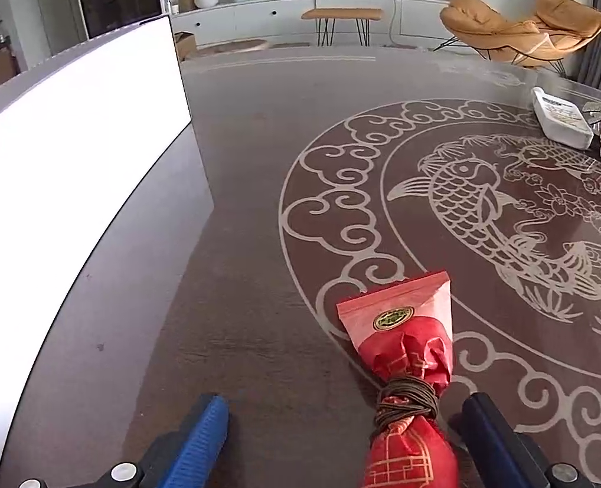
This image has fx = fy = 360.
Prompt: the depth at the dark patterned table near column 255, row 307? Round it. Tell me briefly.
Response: That's 15cm.

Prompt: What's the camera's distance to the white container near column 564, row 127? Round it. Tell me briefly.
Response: Somewhere near 24cm.

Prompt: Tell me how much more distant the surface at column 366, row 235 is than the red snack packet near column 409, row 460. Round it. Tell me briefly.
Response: It's 10cm farther away.

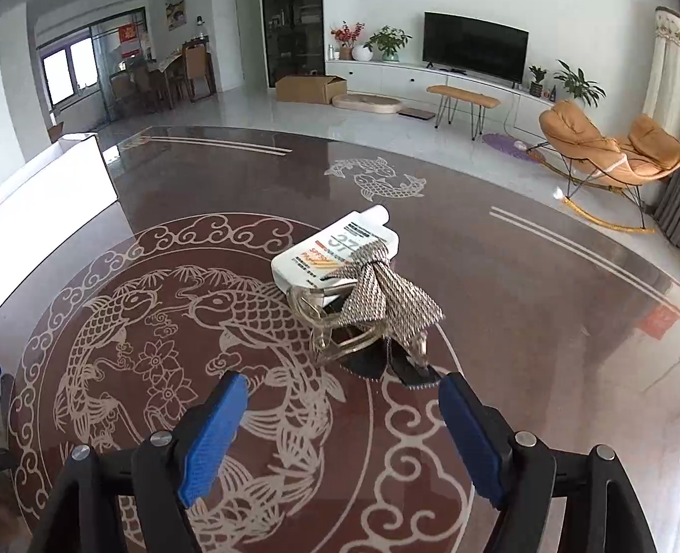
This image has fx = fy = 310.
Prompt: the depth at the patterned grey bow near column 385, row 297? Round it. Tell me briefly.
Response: That's 15cm.

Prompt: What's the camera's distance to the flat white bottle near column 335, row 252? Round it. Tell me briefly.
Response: Somewhere near 21cm.

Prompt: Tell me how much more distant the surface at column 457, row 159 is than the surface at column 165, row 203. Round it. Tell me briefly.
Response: It's 128cm farther away.

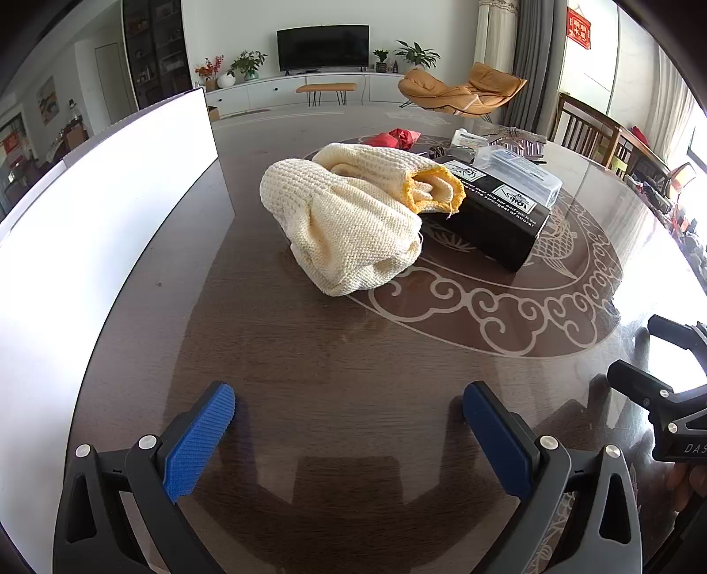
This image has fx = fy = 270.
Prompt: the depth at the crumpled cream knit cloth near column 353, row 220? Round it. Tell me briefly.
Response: That's 12cm.

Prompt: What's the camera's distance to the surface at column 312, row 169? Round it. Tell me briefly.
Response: Somewhere near 14cm.

